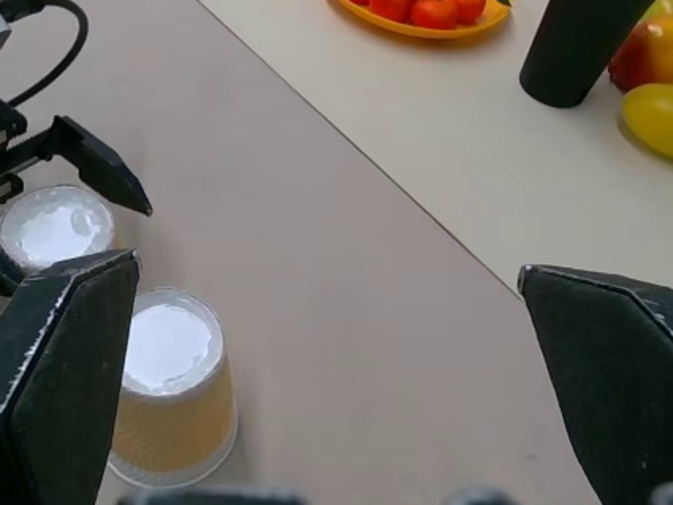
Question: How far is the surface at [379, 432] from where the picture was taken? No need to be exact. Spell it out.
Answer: Thirty-three centimetres.

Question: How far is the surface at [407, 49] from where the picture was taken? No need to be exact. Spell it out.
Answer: Fifty-seven centimetres.

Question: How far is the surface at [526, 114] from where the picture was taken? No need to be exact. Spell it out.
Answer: Fifty-four centimetres.

